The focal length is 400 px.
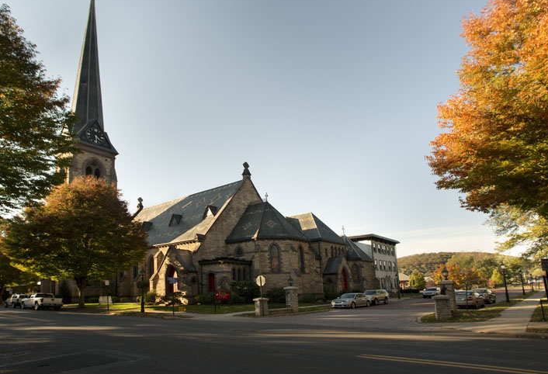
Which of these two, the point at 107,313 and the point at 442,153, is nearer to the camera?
the point at 442,153

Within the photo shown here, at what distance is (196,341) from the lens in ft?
44.6

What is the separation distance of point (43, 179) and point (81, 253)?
22936 millimetres

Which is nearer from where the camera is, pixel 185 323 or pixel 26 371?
pixel 26 371

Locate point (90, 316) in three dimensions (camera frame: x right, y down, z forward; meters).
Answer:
(-12.38, 8.68, 27.85)

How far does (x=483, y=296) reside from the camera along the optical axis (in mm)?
31274

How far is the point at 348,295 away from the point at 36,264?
27591 millimetres

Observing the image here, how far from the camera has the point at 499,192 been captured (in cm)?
1493

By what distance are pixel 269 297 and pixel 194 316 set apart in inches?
437

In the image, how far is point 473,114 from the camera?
535 inches

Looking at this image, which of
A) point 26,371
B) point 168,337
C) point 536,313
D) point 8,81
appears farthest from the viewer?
point 536,313

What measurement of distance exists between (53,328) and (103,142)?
37757 mm

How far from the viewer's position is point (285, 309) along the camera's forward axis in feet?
94.8

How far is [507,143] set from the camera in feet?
42.7

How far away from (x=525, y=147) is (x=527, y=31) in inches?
175

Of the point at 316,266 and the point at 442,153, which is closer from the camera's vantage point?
the point at 442,153

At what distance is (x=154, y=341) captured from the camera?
13.8 metres

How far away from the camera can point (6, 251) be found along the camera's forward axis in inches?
1450

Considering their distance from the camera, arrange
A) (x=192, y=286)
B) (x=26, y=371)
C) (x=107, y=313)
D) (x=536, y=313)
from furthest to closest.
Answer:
(x=192, y=286), (x=107, y=313), (x=536, y=313), (x=26, y=371)

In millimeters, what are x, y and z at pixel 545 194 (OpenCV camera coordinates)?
(9513, 226, 14159)

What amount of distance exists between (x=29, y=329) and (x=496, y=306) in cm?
2954

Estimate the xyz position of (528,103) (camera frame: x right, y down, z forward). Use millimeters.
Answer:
(7870, -2602, 12263)

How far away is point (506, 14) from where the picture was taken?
49.0ft
